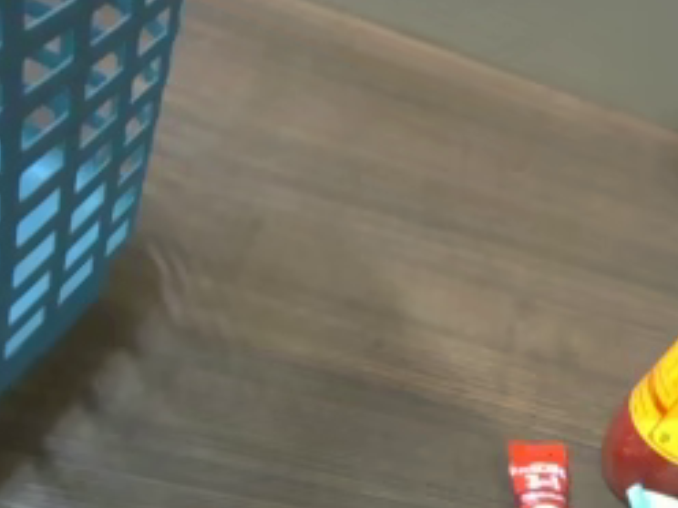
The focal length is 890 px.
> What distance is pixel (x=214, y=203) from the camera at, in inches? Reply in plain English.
The range from the camera to pixel (x=214, y=203) is 22.2 in.
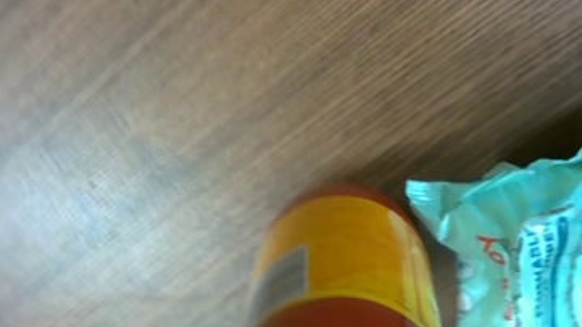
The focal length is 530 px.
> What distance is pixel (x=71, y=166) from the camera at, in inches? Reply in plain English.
The range from the camera to pixel (x=71, y=166) is 9.4 in.
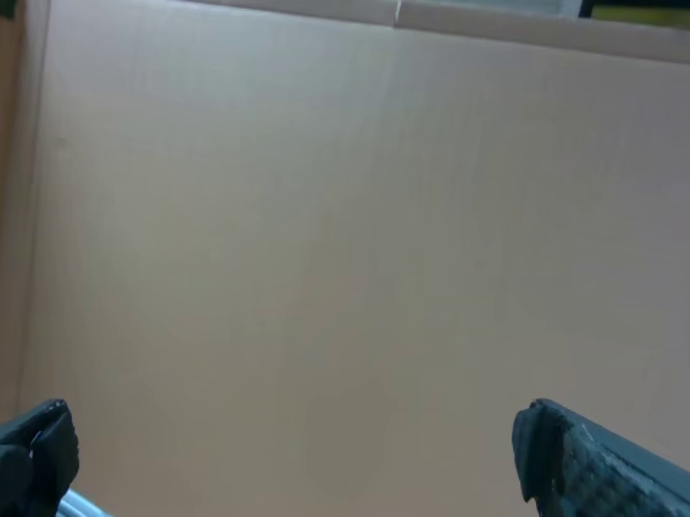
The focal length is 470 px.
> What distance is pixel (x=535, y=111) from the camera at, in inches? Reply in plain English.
The range from the camera to pixel (x=535, y=111) is 21.2 in.
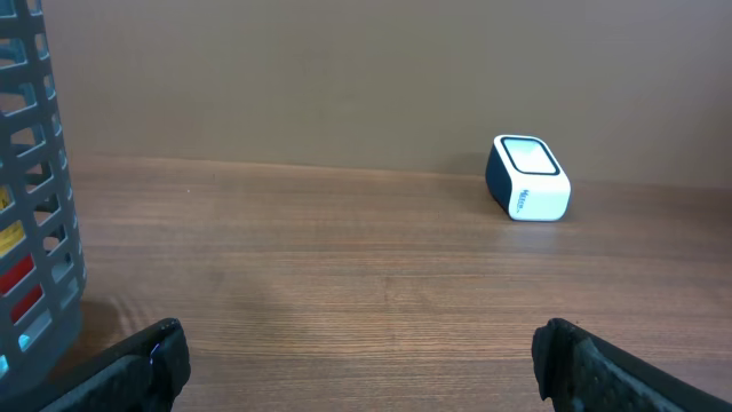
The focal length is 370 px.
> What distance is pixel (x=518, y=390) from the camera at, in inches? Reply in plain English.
The range from the camera to pixel (x=518, y=390) is 11.5 in.
